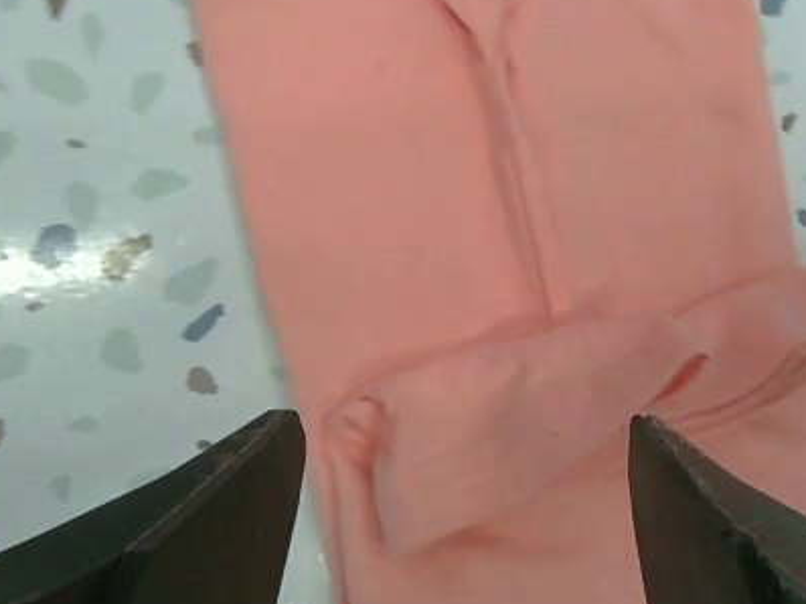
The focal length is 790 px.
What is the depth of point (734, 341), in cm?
28.4
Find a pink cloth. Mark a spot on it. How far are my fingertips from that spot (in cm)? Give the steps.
Where the fingertips would meet: pixel (463, 431), depth ≈ 14.8 cm
Pink cloth: pixel (478, 15), depth ≈ 29.8 cm
Ahead = object depth − fingertip depth = 29.8 − 14.8 = 15.0 cm
Right of the fingertips ≈ -0.3 cm
Down from the fingertips ≈ -13.2 cm
Straight-line distance = √(ahead² + right² + down²) = √(15.0² + (-0.3)² + (-13.2)²) = 20.0 cm
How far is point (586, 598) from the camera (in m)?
0.267
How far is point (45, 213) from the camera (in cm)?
25.9
